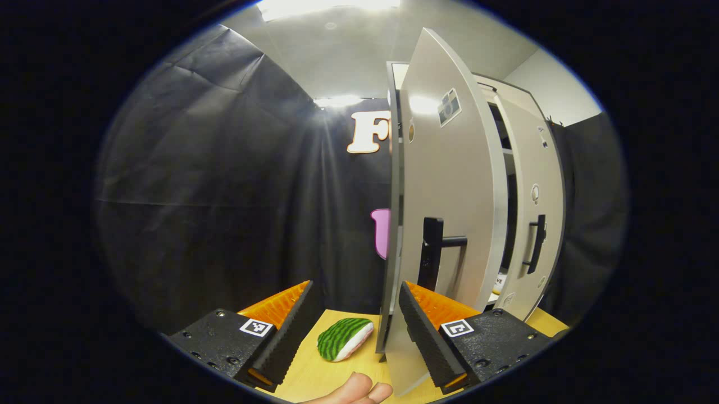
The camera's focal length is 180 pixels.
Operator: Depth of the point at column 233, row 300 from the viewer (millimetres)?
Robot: 342 mm
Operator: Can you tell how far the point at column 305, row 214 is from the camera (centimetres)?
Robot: 81 cm
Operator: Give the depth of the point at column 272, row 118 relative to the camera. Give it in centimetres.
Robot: 53 cm
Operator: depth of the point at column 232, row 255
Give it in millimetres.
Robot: 381 mm
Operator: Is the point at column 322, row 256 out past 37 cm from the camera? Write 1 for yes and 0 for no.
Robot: 1
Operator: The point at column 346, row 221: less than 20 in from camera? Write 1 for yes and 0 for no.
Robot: 0
